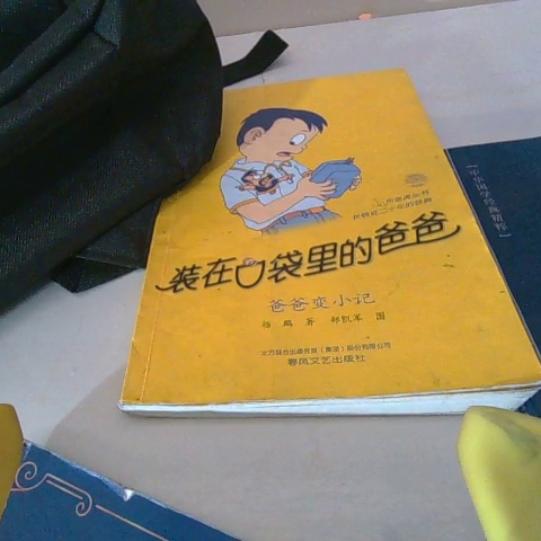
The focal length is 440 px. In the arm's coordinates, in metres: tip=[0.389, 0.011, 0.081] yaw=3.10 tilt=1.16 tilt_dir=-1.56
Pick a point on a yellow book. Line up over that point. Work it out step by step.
Yellow book: at (324, 278)
Spot straight below the gripper: (261, 502)
Offset right in the image ≈ 0.029 m
Offset up in the image ≈ 0.080 m
Image right, in the arm's axes = (cos(yaw), sin(yaw)) = (cos(3.10), sin(3.10)) = (-0.999, 0.042)
Image up, in the arm's axes = (-sin(yaw), cos(yaw)) = (-0.042, -0.999)
Move = offset right × image right + offset up × image up = 0.029 × (-0.999, 0.042) + 0.080 × (-0.042, -0.999) = (-0.032, -0.079) m
Target = tip + move = (0.389, 0.011) + (-0.032, -0.079) = (0.357, -0.068) m
Distance to move = √((-0.032)² + (-0.079)²) = 0.085 m
Lined up to begin with (within 0.02 m)? 0.085 ≥ 0.02, so no
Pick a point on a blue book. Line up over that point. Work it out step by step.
Blue book: at (530, 188)
Spot straight below the gripper: (261, 502)
Offset right in the image ≈ 0.132 m
Offset up in the image ≈ 0.129 m
Image right, in the arm's axes = (cos(yaw), sin(yaw)) = (cos(3.10), sin(3.10)) = (-0.999, 0.042)
Image up, in the arm's axes = (-sin(yaw), cos(yaw)) = (-0.042, -0.999)
Move = offset right × image right + offset up × image up = 0.132 × (-0.999, 0.042) + 0.129 × (-0.042, -0.999) = (-0.137, -0.123) m
Target = tip + move = (0.389, 0.011) + (-0.137, -0.123) = (0.252, -0.112) m
Distance to move = √((-0.137)² + (-0.123)²) = 0.184 m
Lined up to begin with (within 0.02 m)? 0.184 ≥ 0.02, so no
